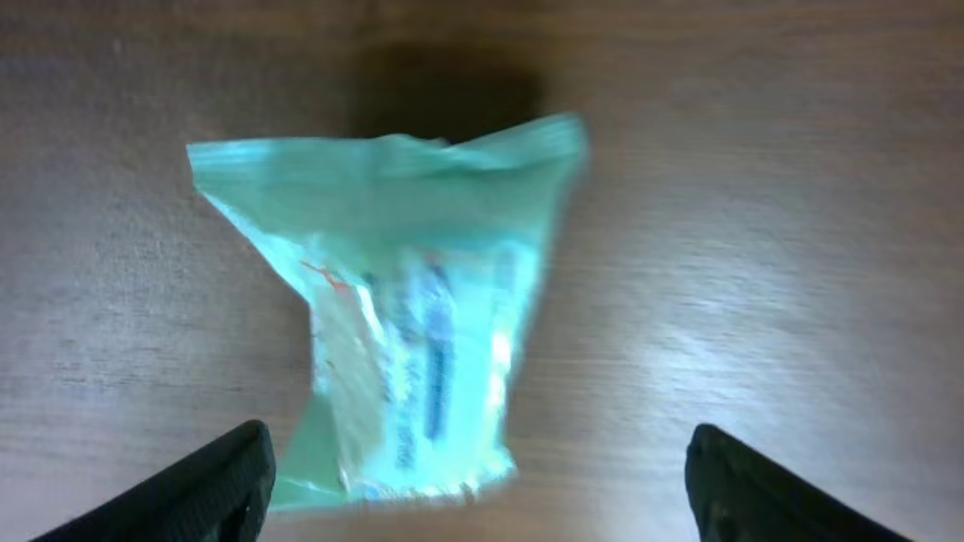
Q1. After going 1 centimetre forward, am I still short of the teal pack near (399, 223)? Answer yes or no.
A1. Yes

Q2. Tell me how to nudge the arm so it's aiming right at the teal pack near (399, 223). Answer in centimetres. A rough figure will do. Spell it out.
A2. Left: two centimetres, then up: four centimetres

